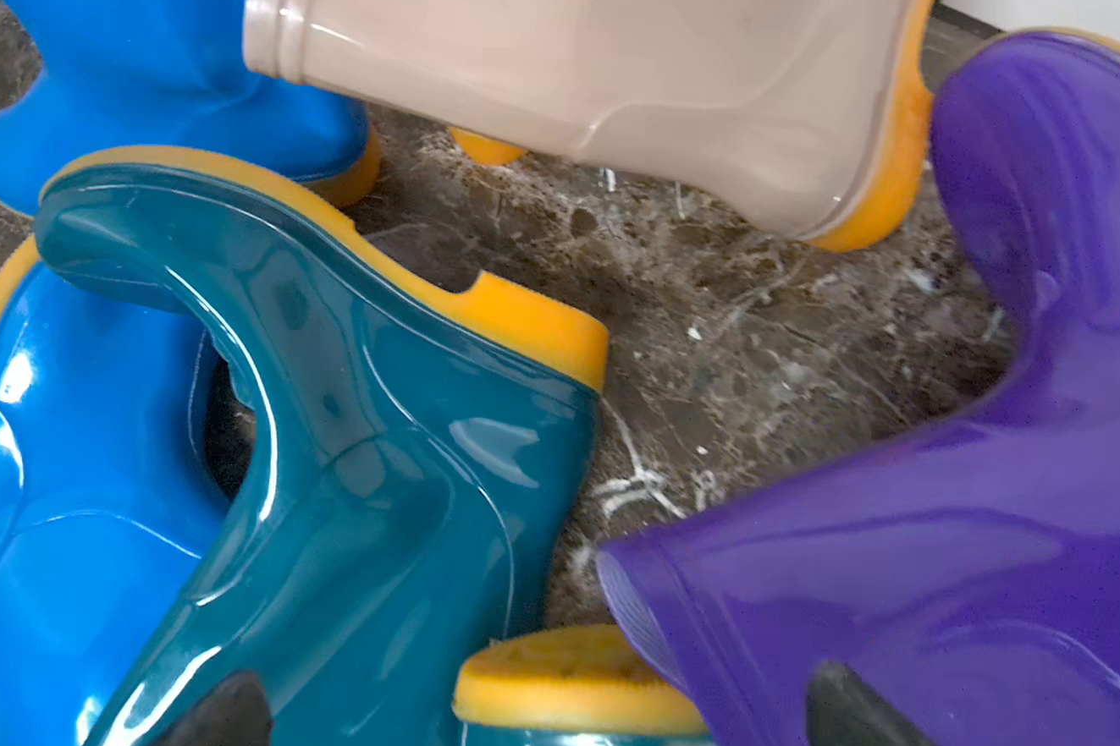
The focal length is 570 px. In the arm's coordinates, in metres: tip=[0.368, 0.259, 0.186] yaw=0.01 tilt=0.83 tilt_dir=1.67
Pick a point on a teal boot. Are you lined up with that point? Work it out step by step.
Teal boot: pixel (421, 396)
Spot straight below the gripper: (565, 652)
Error right in the image: about -0.059 m
Error up in the image: about 0.090 m
Image right, in the arm's axes = (cos(yaw), sin(yaw)) = (cos(0.01), sin(0.01)) = (1.000, 0.010)
Image up, in the arm's axes = (-sin(yaw), cos(yaw)) = (-0.010, 1.000)
Move = error right * image right + error up * image up = -0.059 * (1.000, 0.010) + 0.090 * (-0.010, 1.000) = (-0.060, 0.089) m
Target = tip + move = (0.368, 0.259) + (-0.060, 0.089) = (0.308, 0.348) m
Distance to move = sqrt((-0.060)^2 + 0.089^2) = 0.107 m
Lined up (within 0.02 m)? 0.107 >= 0.02, so no
